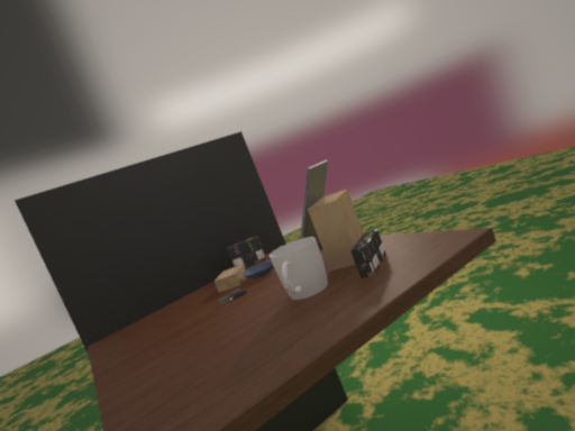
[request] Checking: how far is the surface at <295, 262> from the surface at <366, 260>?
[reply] approximately 13 cm
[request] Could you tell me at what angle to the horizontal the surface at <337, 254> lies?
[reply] approximately 90 deg
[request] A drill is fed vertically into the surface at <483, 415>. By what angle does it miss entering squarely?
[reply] approximately 0 deg
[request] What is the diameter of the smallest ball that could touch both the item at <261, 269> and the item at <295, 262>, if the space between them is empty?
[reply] approximately 20 cm
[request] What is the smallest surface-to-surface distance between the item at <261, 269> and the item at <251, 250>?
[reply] approximately 13 cm
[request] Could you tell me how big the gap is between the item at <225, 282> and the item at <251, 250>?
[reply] approximately 11 cm
